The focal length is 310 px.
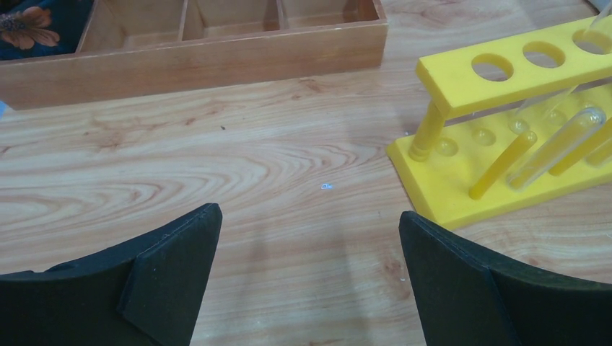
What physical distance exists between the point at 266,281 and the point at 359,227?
0.241 feet

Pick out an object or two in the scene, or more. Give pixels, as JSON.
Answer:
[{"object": "clear glass tube", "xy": [556, 148]}]

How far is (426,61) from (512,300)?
0.460ft

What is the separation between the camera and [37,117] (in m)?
0.283

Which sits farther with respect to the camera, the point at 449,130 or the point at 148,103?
the point at 148,103

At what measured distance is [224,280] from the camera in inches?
8.12

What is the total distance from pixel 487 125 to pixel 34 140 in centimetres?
38.2

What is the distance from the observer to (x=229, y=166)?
9.82 inches

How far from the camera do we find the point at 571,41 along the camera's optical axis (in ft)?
0.574

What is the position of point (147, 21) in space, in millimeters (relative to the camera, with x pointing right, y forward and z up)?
(-169, 318, 160)

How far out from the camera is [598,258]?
203mm

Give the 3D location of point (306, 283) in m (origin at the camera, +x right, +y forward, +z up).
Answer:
(-0.003, 0.203, -0.070)

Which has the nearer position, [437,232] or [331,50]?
[437,232]

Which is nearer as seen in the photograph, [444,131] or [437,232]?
[437,232]

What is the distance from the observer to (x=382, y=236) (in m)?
0.216

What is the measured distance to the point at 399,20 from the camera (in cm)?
33.2

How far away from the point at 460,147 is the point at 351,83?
0.371ft

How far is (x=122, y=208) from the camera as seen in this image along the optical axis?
9.23 inches
